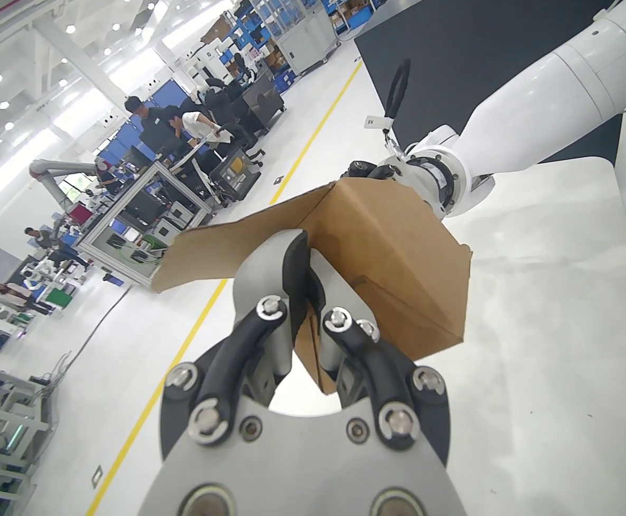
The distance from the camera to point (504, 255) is 0.388 m.
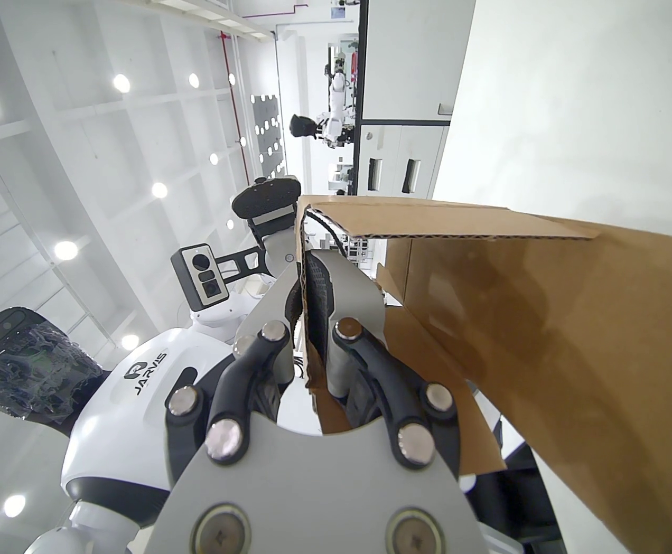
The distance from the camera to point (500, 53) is 0.363 m.
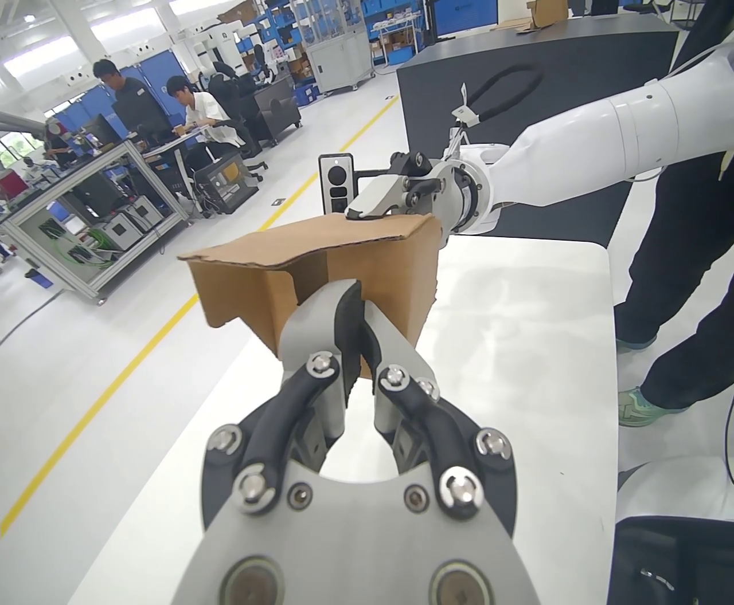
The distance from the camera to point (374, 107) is 3.787 m.
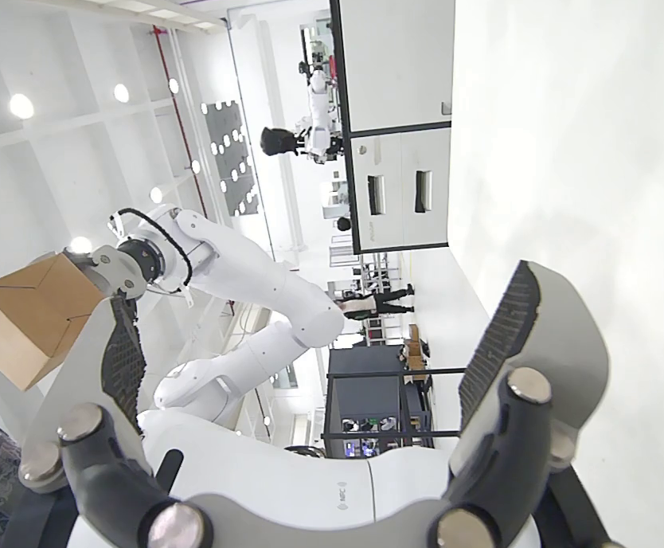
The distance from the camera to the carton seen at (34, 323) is 0.314 m.
